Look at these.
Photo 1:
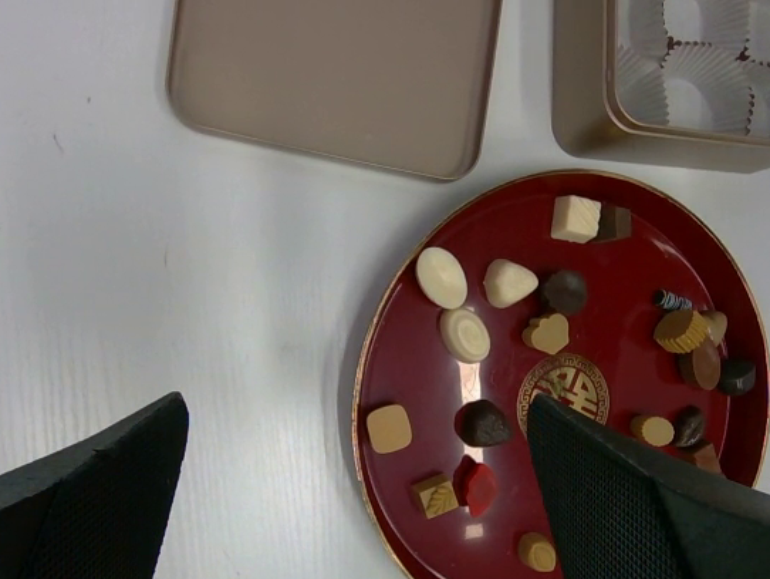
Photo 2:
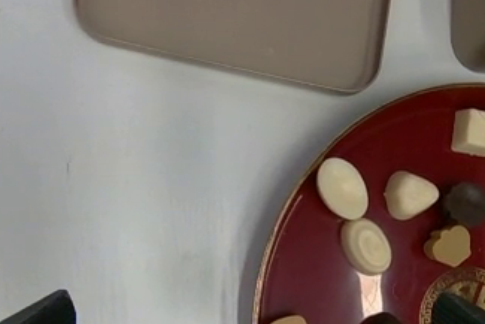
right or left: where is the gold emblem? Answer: right
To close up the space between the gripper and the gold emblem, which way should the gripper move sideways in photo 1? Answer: right
